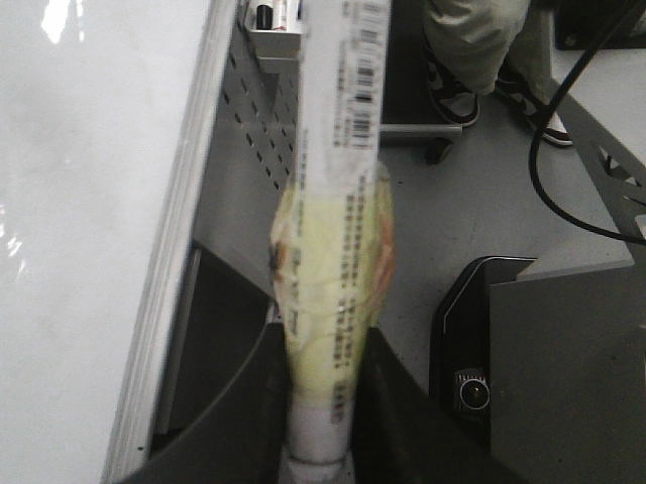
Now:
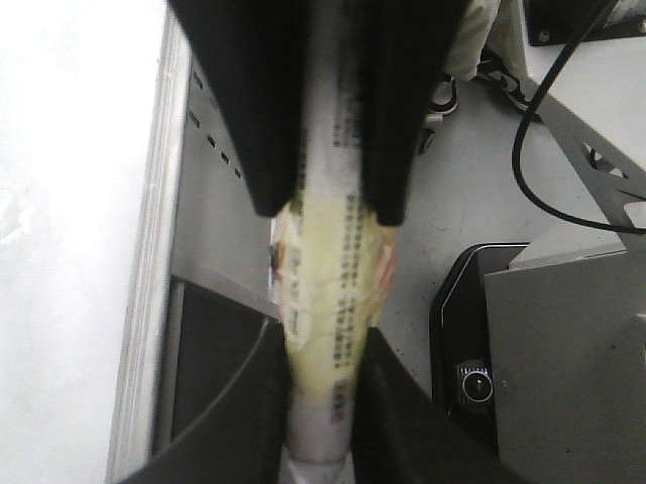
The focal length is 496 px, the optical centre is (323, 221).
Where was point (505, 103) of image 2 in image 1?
[524, 125]
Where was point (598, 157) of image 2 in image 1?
[614, 165]
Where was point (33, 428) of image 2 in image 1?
[59, 348]
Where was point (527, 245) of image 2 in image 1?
[535, 260]
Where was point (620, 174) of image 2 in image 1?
[634, 183]
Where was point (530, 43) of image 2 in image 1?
[556, 47]
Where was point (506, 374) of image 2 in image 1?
[504, 383]
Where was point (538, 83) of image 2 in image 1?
[560, 83]
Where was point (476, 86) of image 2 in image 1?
[498, 105]
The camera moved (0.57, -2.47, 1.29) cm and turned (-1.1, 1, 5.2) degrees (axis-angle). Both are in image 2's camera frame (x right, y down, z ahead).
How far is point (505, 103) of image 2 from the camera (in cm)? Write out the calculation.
Match in image 1: (524, 125)
Lens distortion: small
Corrected for the turn = (524, 125) rotated by (1.1, -1, -5.2) degrees = (505, 98)
Parallax in y = 98 - 103 = -5 px, too small to triangulate
Depth ~ 117.8 cm
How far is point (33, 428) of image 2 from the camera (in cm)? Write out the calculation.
Match in image 1: (59, 348)
Lens distortion: small
Corrected for the turn = (59, 348) rotated by (1.1, -1, -5.2) degrees = (61, 363)
Parallax in y = 363 - 428 = -65 px
Pixels from centre = 363 - 221 = 142 px
Depth = (focal length * move down - pixels from centre * move ahead) / parallax = (496 * (-2.47) - 142 * 1.29) / (-65) = (-1225.12 - 183.18) / (-65) = -1408.3 / (-65) = 21.7 cm
